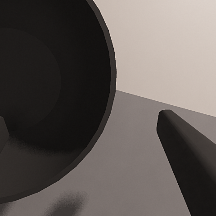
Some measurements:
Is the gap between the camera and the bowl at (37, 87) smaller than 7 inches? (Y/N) Y
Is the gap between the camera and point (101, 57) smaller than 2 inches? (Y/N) N
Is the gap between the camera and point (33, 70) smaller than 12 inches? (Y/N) Y
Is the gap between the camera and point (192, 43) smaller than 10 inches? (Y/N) Y
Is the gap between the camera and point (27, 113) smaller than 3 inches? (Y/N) N
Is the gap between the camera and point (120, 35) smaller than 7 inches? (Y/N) Y
